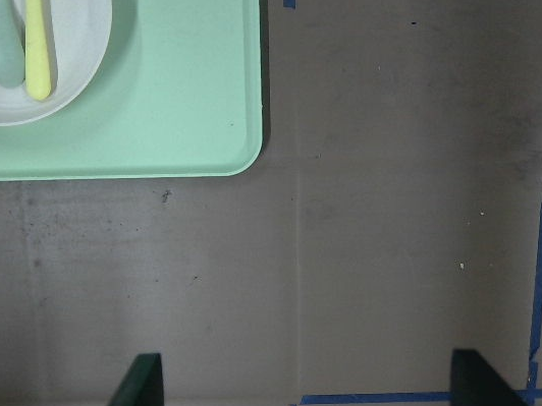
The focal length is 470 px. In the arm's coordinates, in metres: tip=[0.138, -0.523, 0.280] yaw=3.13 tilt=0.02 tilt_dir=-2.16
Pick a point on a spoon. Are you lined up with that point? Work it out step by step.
Spoon: at (3, 55)
Going straight down, the gripper lands at: (281, 230)
Offset right in the image ~ -0.236 m
Offset up in the image ~ 0.162 m
Image right, in the arm's axes = (cos(yaw), sin(yaw)) = (cos(3.13), sin(3.13)) = (-1.000, 0.012)
Image up, in the arm's axes = (-sin(yaw), cos(yaw)) = (-0.012, -1.000)
Move = offset right * image right + offset up * image up = -0.236 * (-1.000, 0.012) + 0.162 * (-0.012, -1.000) = (0.234, -0.165) m
Target = tip + move = (0.138, -0.523) + (0.234, -0.165) = (0.372, -0.688) m
Length of the move = sqrt(0.234**2 + (-0.165)**2) = 0.286 m
Lined up (within 0.02 m)? 0.286 >= 0.02, so no
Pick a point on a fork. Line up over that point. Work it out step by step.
Fork: at (41, 79)
Going straight down, the gripper lands at: (281, 230)
Offset right in the image ~ -0.202 m
Offset up in the image ~ 0.140 m
Image right, in the arm's axes = (cos(yaw), sin(yaw)) = (cos(3.13), sin(3.13)) = (-1.000, 0.012)
Image up, in the arm's axes = (-sin(yaw), cos(yaw)) = (-0.012, -1.000)
Move = offset right * image right + offset up * image up = -0.202 * (-1.000, 0.012) + 0.140 * (-0.012, -1.000) = (0.200, -0.142) m
Target = tip + move = (0.138, -0.523) + (0.200, -0.142) = (0.338, -0.665) m
Length of the move = sqrt(0.200**2 + (-0.142)**2) = 0.245 m
Lined up already (within 0.02 m)? 0.245 >= 0.02, so no
